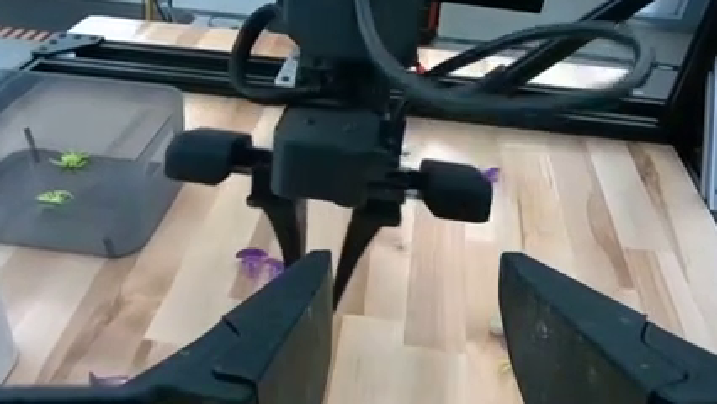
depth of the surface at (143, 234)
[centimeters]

It's roughly 43.3 cm from the lens.

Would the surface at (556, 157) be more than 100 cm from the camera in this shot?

No.

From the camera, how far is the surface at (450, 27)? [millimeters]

Depth: 2553 mm.

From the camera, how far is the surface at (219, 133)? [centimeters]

Close to 32.5 cm.

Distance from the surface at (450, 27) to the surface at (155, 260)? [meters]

They're about 2.373 m apart.

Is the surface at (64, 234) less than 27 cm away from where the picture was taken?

No.

